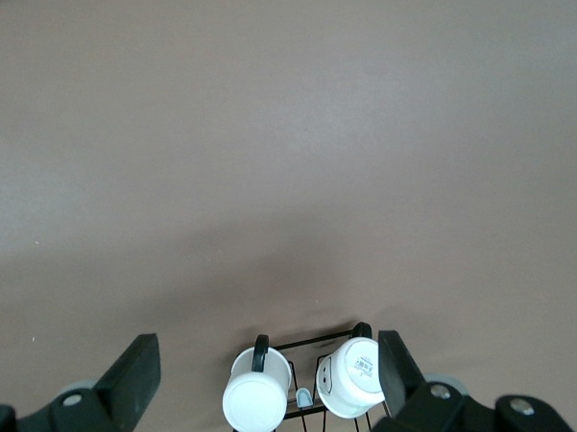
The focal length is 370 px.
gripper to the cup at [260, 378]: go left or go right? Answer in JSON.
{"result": "left"}
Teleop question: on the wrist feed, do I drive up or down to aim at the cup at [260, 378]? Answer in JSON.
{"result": "down"}
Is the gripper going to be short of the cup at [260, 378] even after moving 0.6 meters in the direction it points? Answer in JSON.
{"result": false}
